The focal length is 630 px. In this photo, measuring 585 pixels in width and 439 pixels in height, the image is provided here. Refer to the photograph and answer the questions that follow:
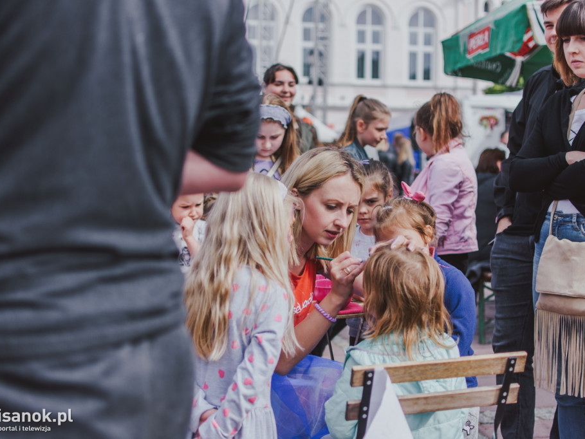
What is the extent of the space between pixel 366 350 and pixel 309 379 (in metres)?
0.32

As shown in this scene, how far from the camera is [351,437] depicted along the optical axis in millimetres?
1887

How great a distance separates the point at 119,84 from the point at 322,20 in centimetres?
2497

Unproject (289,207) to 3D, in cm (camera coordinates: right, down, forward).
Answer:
(-1, -4, 232)

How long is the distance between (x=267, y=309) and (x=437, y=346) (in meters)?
0.60

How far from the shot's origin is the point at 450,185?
152 inches

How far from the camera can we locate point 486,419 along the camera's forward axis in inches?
134

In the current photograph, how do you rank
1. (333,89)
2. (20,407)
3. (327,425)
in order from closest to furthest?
(20,407) → (327,425) → (333,89)

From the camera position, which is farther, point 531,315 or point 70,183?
point 531,315

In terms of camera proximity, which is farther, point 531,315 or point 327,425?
point 531,315

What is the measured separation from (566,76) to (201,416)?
6.73 feet

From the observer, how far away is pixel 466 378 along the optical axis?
244 centimetres

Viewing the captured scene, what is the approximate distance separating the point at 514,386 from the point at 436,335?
283 mm

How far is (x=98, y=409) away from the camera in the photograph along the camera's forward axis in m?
0.85

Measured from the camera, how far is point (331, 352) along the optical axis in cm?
275

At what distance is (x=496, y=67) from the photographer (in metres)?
5.92

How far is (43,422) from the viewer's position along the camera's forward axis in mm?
817

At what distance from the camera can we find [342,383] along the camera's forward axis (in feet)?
6.43

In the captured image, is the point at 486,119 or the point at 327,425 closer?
the point at 327,425

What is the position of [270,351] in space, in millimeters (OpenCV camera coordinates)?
(-65, 395, 1872)

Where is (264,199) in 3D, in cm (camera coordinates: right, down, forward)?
(-9, -7, 208)

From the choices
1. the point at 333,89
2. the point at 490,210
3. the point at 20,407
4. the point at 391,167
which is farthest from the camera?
the point at 333,89

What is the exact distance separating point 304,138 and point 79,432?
4514mm
